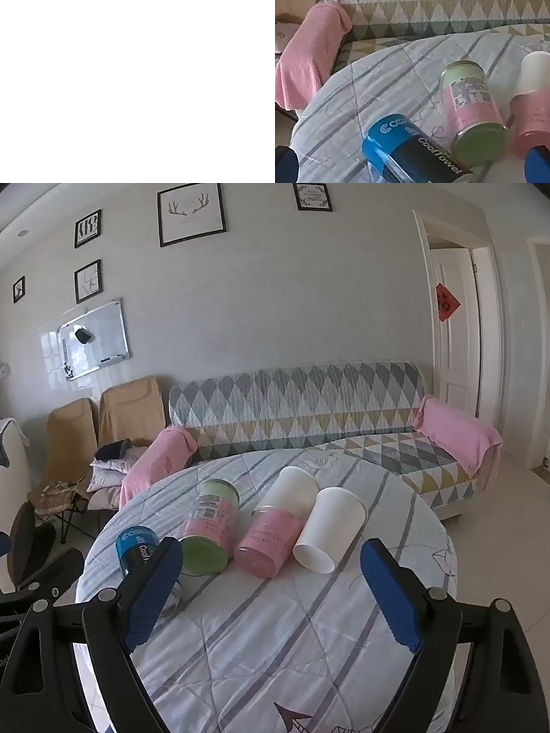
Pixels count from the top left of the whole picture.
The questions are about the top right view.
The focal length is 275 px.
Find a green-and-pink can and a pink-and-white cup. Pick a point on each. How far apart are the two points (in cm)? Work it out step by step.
Green-and-pink can: pixel (474, 114), depth ~ 27.5 cm
Pink-and-white cup: pixel (540, 106), depth ~ 28.9 cm
Difference across the image ~ 8.5 cm
Depth difference = 28.9 - 27.5 = 1.4 cm
Straight-line distance = sqrt(difference across the image**2 + depth difference**2) = sqrt(8.5**2 + 1.4**2) = 8.6 cm
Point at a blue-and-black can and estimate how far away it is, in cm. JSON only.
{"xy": [420, 168], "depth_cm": 22.7}
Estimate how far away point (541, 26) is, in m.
1.419
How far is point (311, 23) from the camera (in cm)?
110.8
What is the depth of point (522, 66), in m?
0.378
